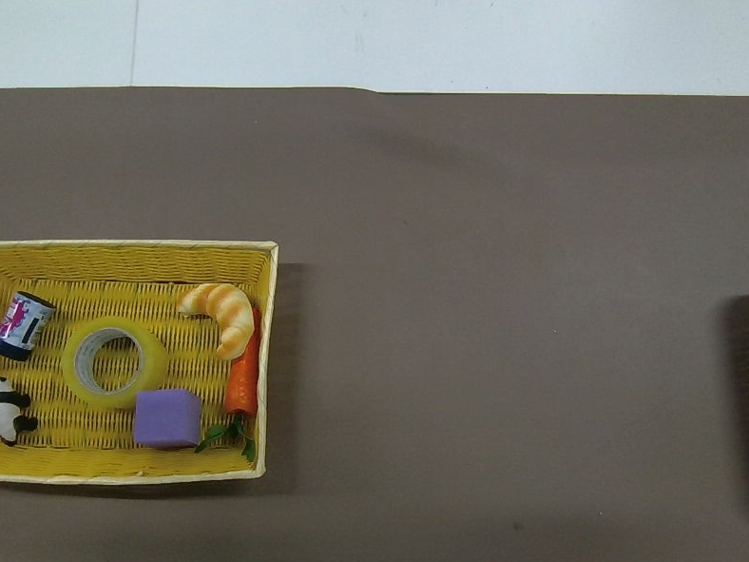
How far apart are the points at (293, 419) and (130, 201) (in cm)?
37.7
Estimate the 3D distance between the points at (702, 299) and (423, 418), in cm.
41.7
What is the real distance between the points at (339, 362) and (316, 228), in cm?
18.9
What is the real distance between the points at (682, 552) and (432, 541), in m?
0.327
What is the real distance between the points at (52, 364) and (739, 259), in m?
0.936
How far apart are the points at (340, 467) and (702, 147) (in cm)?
67.7
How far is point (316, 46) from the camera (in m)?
0.941
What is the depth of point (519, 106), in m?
0.933
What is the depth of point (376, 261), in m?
0.895
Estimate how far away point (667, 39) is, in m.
0.954
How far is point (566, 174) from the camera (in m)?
0.920
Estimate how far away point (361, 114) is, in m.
0.920
